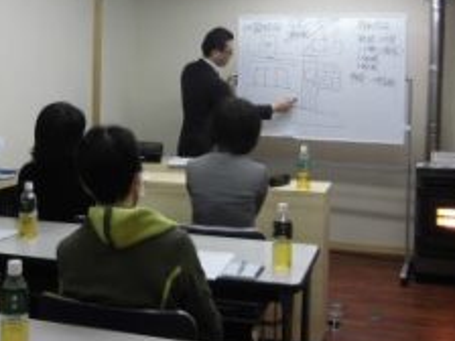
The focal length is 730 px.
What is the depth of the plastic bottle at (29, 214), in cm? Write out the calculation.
Opposite edges: (28, 180), (28, 240)
Real span ~ 23.3 cm
Span in pixels = 240 - 180 = 60 px
Depth = focal length * real span / span in pixels = 730 * 23.3 / 60 = 283.5 cm
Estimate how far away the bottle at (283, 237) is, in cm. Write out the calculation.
Opposite edges: (282, 202), (282, 272)
Real span ~ 25.6 cm
Span in pixels = 272 - 202 = 70 px
Depth = focal length * real span / span in pixels = 730 * 25.6 / 70 = 267.0 cm
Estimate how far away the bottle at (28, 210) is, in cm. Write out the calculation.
Opposite edges: (28, 180), (28, 240)
Real span ~ 23.3 cm
Span in pixels = 240 - 180 = 60 px
Depth = focal length * real span / span in pixels = 730 * 23.3 / 60 = 283.5 cm
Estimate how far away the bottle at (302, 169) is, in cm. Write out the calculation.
Opposite edges: (303, 142), (303, 190)
Real span ~ 25.7 cm
Span in pixels = 190 - 142 = 48 px
Depth = focal length * real span / span in pixels = 730 * 25.7 / 48 = 390.9 cm
